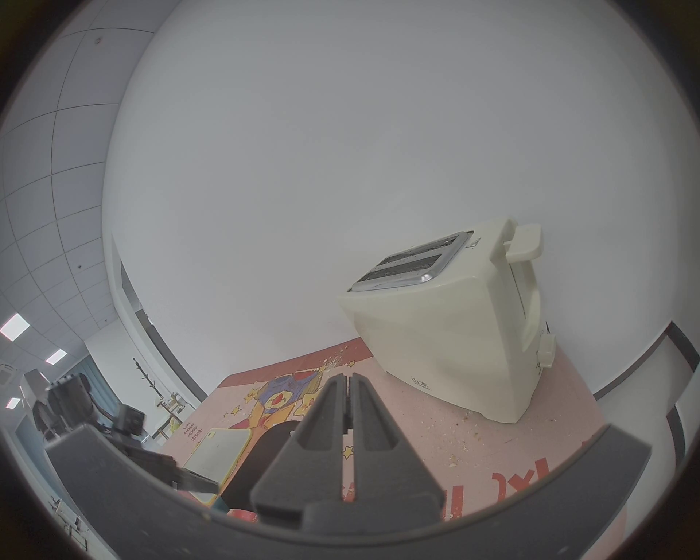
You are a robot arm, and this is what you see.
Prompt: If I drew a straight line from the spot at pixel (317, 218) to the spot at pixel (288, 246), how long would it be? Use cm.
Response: 10.1

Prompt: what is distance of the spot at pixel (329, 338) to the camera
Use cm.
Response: 49.8

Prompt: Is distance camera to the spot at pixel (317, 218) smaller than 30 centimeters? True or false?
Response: False.

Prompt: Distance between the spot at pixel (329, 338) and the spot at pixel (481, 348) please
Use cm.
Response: 43.0

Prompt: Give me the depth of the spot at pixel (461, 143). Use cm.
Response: 24.7

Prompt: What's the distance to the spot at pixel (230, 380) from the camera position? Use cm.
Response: 75.3

